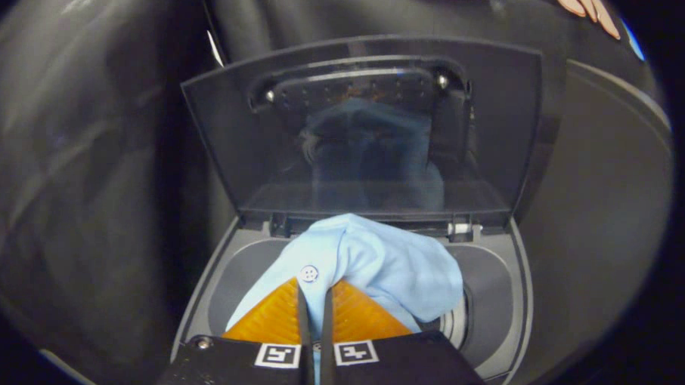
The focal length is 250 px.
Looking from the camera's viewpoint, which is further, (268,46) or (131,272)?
(268,46)

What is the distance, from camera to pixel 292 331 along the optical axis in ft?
0.28

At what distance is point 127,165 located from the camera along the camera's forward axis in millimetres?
236

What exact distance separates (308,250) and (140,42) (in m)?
0.40

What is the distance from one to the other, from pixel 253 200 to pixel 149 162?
171 mm

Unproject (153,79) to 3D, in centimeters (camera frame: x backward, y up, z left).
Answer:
(-25.1, 19.1, 27.7)

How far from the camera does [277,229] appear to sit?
1.056ft

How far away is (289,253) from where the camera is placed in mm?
149

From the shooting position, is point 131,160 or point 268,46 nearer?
point 131,160

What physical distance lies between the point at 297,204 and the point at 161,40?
0.37 m

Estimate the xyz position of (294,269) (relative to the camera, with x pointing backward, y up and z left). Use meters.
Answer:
(-0.139, -0.053, 0.027)

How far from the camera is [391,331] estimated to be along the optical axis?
8.6 centimetres

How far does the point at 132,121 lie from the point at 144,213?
0.491ft

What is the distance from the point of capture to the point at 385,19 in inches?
11.13

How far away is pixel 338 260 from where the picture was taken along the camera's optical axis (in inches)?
5.38

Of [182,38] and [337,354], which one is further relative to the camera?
[182,38]

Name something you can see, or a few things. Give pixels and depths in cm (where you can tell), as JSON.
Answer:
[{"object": "lid", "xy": [509, 124]}, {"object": "washing machine", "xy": [501, 343]}, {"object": "small pale button", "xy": [309, 272], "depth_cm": 13.0}, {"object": "pale blue garment", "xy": [388, 260]}]

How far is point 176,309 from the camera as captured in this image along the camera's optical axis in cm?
28.8
